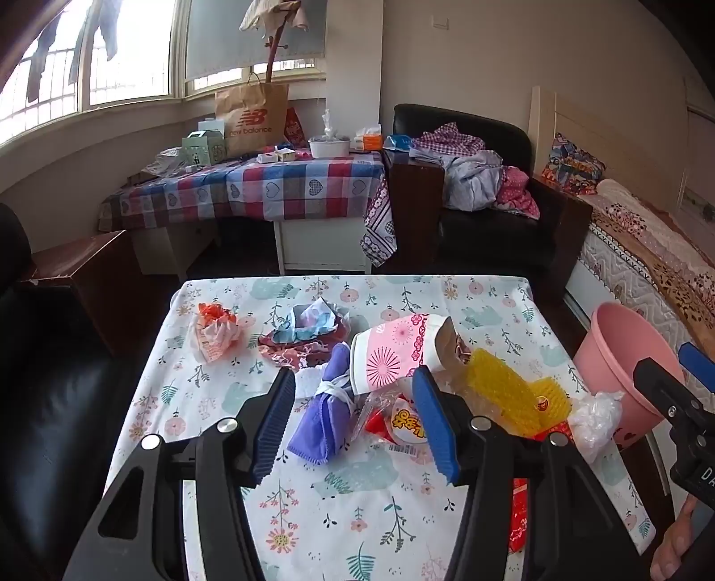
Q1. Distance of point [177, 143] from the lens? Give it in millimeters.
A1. about 1266 mm

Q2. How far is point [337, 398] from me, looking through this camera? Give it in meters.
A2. about 0.201 m

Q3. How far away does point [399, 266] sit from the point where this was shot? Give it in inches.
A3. about 39.4 in

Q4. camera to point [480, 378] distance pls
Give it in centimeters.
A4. about 18.8 cm

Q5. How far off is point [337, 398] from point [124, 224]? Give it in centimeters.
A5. about 131.2 cm

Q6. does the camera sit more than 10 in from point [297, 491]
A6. no

